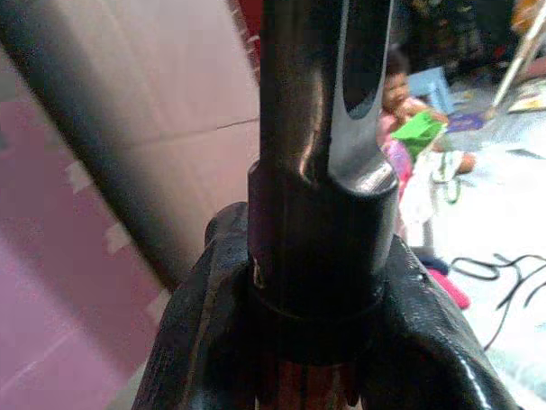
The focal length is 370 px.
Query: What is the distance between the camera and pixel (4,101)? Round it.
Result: About 38 centimetres.
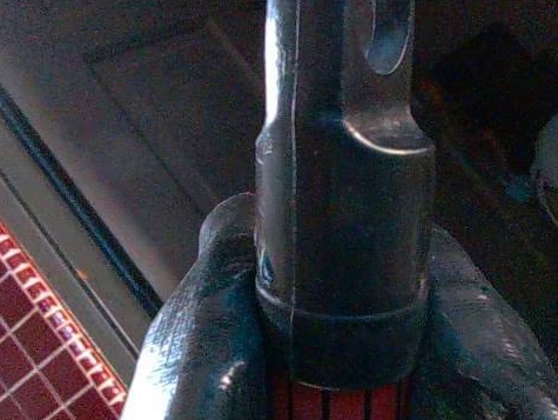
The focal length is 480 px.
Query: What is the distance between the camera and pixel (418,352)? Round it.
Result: About 6 centimetres.
